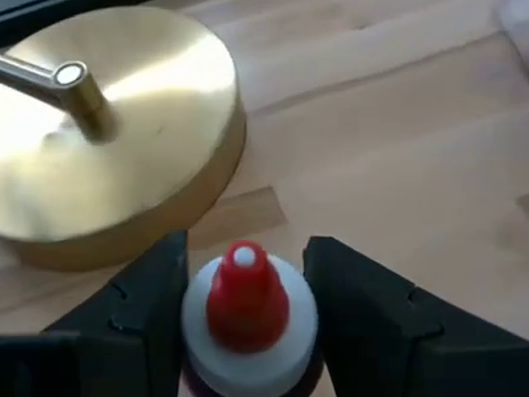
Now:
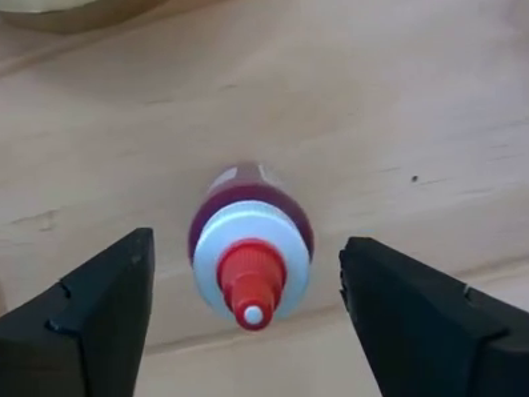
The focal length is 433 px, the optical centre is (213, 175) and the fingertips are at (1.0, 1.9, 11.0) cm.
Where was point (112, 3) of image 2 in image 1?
[113, 235]
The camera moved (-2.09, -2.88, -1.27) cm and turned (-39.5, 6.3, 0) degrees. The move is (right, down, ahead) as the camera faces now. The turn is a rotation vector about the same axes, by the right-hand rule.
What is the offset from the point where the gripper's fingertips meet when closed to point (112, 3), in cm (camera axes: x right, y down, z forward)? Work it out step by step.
Same point in image 1: (113, 235)
Lens distortion: small
Corrected for the turn = (113, 235) rotated by (39.5, -6.3, 0) degrees = (38, -96)
Parallax in y = -96 - 3 = -99 px
Pixels from centre = -96 - 175 = -271 px
Depth = (focal length * move down - pixels from centre * move ahead) / parallax = (433 * (-2.88) - (-271) * (-1.27)) / (-99) = (-1247.04 - 344.17) / (-99) = -1591.21 / (-99) = 16.1 cm
Right of the camera = (x - centre x) * depth / focal length = (112 - 213) * 16.1 / 433 = -3.8 cm
Down from the camera = (y - centre y) * depth / focal length = (3 - 175) * 16.1 / 433 = -6.4 cm
From the fingertips = (right, down, depth) - fingertips = (-3.8, -6.4, 16.1) - (1.0, 1.9, 11.0) = (-4.8, -8.3, 5.1) cm
Is that point where the fingertips would close? no
